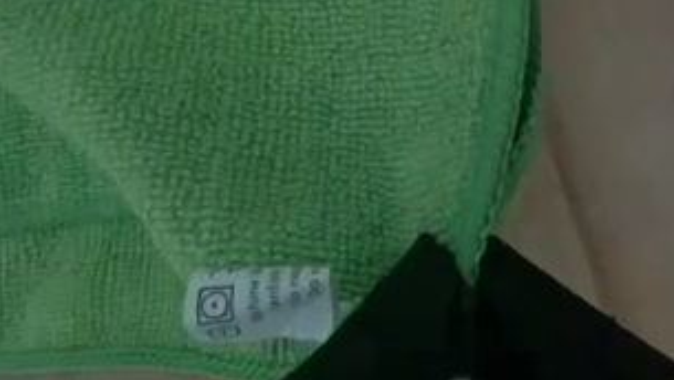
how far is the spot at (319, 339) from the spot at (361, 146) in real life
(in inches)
1.3in or so.
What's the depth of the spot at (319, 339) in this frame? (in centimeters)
11.5cm from the camera.
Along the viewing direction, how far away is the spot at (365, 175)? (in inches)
4.7in, roughly.
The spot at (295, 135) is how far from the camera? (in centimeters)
I'd estimate 12.4cm.
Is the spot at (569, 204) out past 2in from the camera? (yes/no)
Yes
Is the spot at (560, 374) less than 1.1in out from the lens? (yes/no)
No
